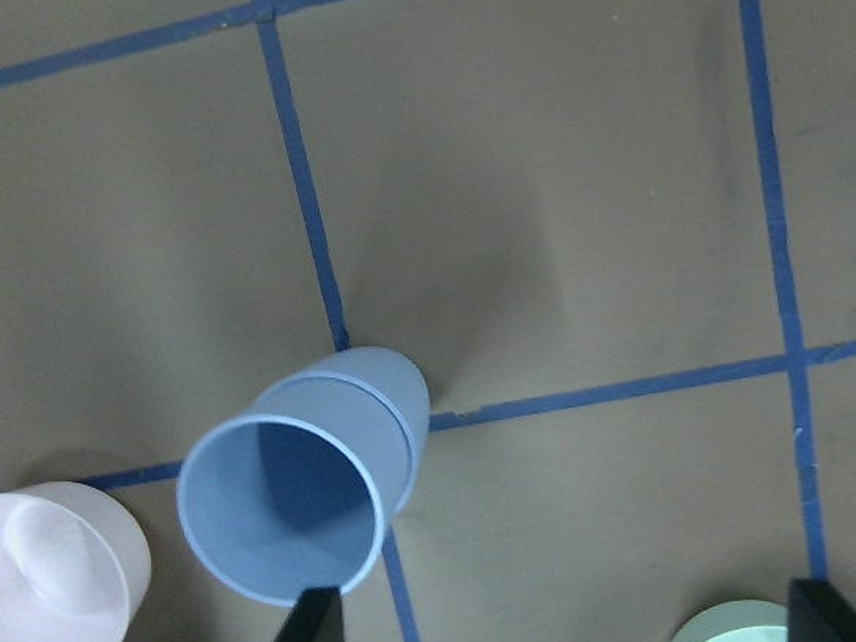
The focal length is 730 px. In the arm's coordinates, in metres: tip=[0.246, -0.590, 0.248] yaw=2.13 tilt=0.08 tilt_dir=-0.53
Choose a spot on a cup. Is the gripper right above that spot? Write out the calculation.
Cup: pixel (74, 556)
Spot straight below the gripper: (562, 372)
Gap right in the image ≈ -0.304 m
Gap up in the image ≈ -0.115 m
Image right, in the arm's axes = (cos(yaw), sin(yaw)) = (cos(2.13), sin(2.13)) = (-0.531, 0.848)
Image up, in the arm's axes = (-sin(yaw), cos(yaw)) = (-0.848, -0.531)
Move = gap right * image right + gap up * image up = -0.304 * (-0.531, 0.848) + (-0.115) * (-0.848, -0.531) = (0.259, -0.197) m
New position = tip + move = (0.246, -0.590) + (0.259, -0.197) = (0.505, -0.787) m
Length of the move = sqrt(0.259^2 + (-0.197)^2) = 0.325 m
Lined up (within 0.02 m)? 0.325 >= 0.02, so no
